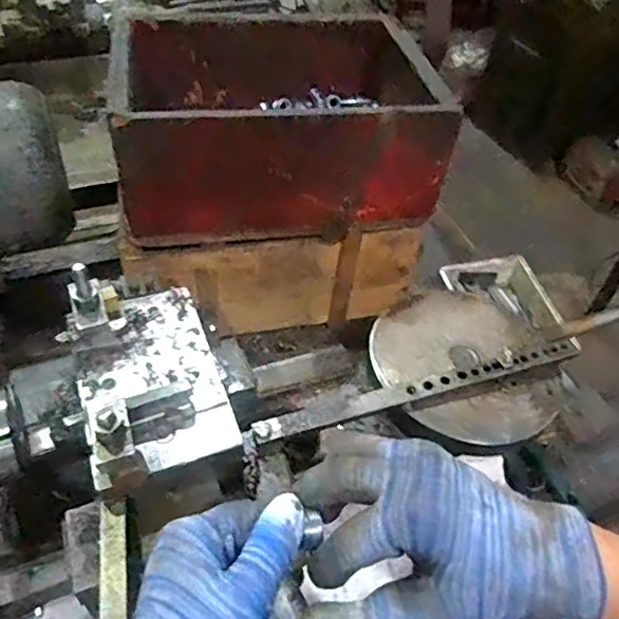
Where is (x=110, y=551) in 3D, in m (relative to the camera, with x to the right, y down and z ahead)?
(-0.141, 0.171, 0.431)

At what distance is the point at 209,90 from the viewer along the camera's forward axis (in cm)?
76.5

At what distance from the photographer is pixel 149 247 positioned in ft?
2.141

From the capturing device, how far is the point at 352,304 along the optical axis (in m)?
0.802

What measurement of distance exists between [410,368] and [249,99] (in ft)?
1.380

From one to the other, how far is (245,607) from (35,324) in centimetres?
67.0

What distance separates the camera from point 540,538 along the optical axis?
0.978 ft

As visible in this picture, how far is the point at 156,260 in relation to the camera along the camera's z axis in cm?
65.6

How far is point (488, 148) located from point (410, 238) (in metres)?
2.134

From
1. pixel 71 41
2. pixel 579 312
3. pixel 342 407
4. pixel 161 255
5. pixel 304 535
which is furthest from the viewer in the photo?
pixel 579 312

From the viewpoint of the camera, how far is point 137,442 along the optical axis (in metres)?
0.457

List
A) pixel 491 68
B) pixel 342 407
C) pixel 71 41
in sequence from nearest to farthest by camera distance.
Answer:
pixel 342 407, pixel 71 41, pixel 491 68

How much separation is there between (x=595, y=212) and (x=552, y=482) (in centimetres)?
216.5

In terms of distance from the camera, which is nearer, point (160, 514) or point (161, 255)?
point (160, 514)

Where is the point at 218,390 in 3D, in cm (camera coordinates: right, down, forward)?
(-7.6, 6.7, 50.2)

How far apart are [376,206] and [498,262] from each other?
26.8cm

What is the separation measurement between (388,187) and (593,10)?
1924 mm

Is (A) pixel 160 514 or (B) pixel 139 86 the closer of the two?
(A) pixel 160 514

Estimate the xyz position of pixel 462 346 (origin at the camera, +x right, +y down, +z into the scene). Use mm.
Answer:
(157, 38, 627)

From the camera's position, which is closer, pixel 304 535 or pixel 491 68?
pixel 304 535

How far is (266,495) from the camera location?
50.6 centimetres

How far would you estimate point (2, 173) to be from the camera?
1.989ft

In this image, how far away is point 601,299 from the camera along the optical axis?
1805mm
